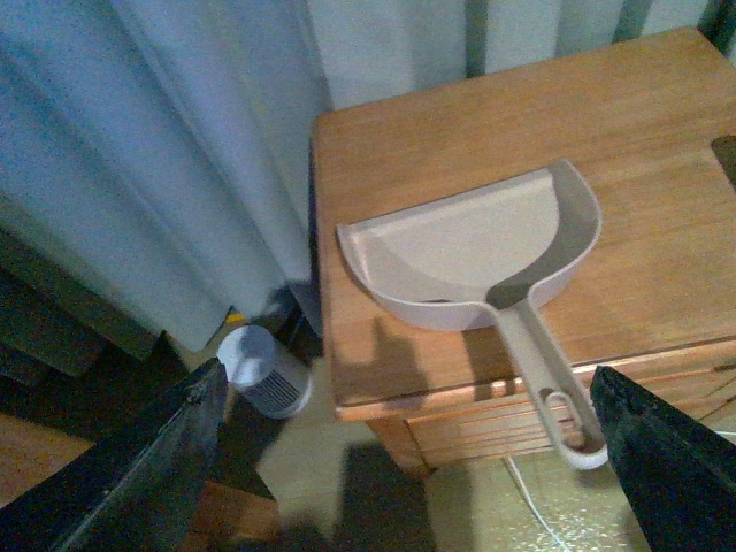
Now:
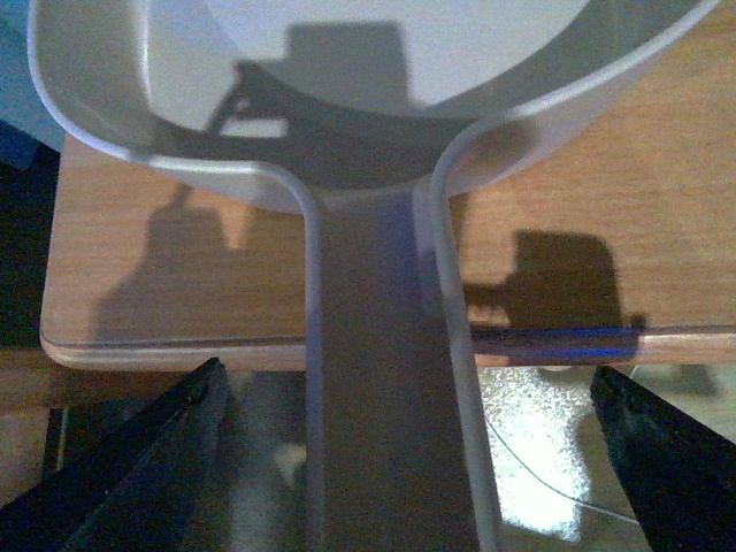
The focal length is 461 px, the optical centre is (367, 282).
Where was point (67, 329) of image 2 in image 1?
[354, 395]
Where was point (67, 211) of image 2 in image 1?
[343, 344]
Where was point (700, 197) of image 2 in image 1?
[617, 306]
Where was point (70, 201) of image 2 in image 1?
[344, 340]
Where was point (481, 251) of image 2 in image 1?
hidden
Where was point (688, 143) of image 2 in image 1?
[607, 287]
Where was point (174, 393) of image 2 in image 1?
on the gripper
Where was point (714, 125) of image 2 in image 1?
[615, 280]
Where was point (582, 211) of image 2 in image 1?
[573, 316]
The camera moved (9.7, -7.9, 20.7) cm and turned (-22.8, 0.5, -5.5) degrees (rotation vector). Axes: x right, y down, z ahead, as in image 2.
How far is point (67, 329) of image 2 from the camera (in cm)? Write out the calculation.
Same point in image 1: (354, 395)
Lens distortion: small
Corrected for the turn = (354, 395) rotated by (22.8, -0.5, 5.5) degrees = (348, 207)
Disparity in x = 348 − 67 = 281 px
Pixels from centre = 348 − 367 = -19 px
Depth = (focal length × move right − pixels from centre × move ahead) / disparity = (461 × 9.7 − (-19) × 20.7) / 281 = (4471.7 − (-393.3)) / 281 = 4865 / 281 = 17.3 cm
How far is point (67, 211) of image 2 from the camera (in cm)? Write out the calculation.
Same point in image 1: (343, 344)
Lens distortion: small
Corrected for the turn = (343, 344) rotated by (22.8, -0.5, 5.5) degrees = (341, 155)
Disparity in x = 341 − 67 = 274 px
Pixels from centre = 341 − 367 = -26 px
Depth = (focal length × move right − pixels from centre × move ahead) / disparity = (461 × 9.7 − (-26) × 20.7) / 274 = (4471.7 − (-538.2)) / 274 = 5009.9 / 274 = 18.3 cm
